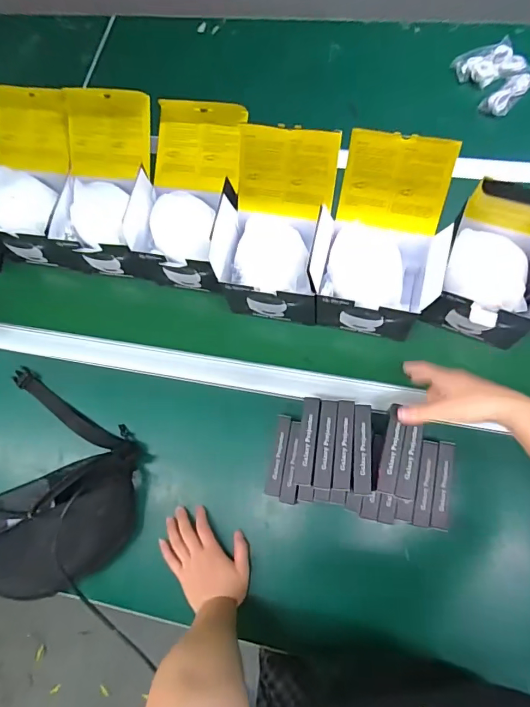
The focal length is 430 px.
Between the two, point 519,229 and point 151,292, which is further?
point 151,292

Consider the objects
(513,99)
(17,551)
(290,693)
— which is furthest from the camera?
(513,99)

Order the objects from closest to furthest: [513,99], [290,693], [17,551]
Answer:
[290,693], [17,551], [513,99]

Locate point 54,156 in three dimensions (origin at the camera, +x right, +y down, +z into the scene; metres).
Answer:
(-0.337, -0.315, 0.682)

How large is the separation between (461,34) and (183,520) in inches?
40.02

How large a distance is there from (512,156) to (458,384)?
519mm

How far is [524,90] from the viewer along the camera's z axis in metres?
0.773

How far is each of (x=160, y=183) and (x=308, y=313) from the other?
12.45 inches

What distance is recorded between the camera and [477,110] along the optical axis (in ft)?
2.562

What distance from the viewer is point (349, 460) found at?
1.769ft

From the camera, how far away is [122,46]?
2.984 feet

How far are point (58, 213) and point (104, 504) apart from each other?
1.514 feet

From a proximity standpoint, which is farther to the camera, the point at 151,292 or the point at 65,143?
the point at 151,292

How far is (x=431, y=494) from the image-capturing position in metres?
0.569

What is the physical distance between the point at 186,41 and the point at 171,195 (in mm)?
460

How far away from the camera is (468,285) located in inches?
23.78

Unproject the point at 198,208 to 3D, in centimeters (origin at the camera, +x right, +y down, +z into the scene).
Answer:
(-10.6, -23.3, 68.6)

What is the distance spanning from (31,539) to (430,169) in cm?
75.1

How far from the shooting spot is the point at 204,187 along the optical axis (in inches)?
26.97

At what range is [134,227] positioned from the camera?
656 mm

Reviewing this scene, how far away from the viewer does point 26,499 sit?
629 mm

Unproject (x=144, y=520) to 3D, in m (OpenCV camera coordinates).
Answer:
(-0.193, 0.267, 0.684)

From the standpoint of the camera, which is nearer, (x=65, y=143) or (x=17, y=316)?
(x=65, y=143)
